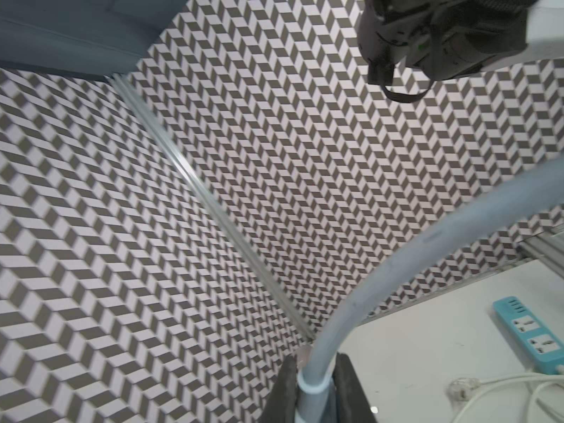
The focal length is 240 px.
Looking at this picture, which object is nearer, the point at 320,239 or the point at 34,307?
the point at 34,307

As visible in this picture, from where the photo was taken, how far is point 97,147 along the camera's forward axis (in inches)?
20.81

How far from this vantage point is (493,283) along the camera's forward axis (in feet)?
1.808

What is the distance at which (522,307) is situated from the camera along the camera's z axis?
17.26 inches

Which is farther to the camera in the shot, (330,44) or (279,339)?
(279,339)

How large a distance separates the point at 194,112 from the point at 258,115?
0.181 m

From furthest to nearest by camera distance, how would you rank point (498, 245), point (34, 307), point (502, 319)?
point (498, 245)
point (502, 319)
point (34, 307)

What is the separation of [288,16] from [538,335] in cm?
77.7

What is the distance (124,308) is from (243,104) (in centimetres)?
50.2

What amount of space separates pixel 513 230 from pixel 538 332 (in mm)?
286

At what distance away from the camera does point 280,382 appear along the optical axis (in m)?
0.069

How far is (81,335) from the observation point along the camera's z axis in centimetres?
36.6

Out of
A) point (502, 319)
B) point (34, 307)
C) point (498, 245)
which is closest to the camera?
point (34, 307)

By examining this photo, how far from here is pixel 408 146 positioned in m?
0.583

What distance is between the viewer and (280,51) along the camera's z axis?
0.573 metres

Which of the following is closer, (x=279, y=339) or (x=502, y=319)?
(x=502, y=319)

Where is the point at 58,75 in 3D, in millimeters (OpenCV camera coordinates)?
(-454, -257, 531)

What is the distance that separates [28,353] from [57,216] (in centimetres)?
19.2

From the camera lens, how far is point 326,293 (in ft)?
2.609

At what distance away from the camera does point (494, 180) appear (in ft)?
1.853

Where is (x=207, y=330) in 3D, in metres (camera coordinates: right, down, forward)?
(-0.167, 0.255, 0.542)

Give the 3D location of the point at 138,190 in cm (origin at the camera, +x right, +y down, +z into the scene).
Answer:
(-32.3, -4.2, 56.4)

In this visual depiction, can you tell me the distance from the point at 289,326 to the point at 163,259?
492mm
